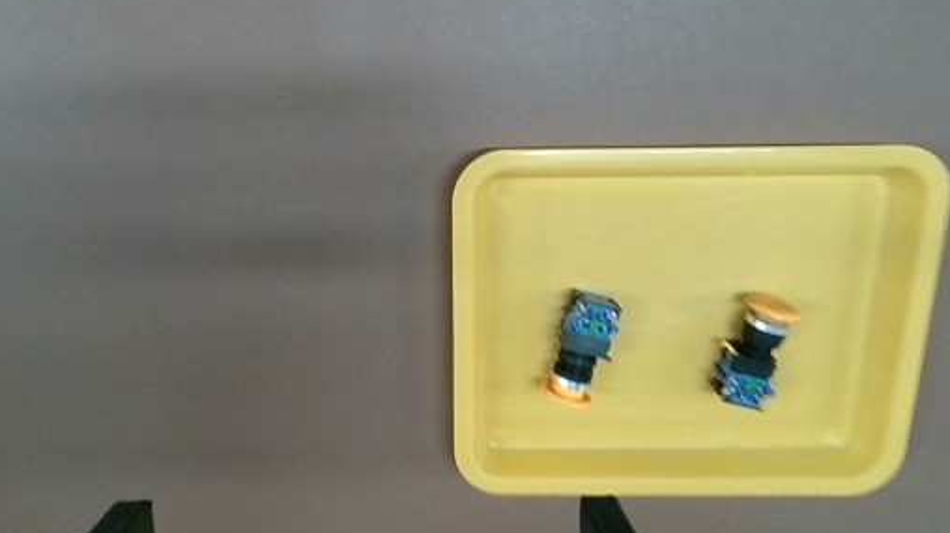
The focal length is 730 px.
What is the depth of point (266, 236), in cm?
53.5
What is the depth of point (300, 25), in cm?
49.4
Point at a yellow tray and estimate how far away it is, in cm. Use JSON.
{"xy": [829, 227], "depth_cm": 51.7}
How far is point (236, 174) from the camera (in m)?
0.52
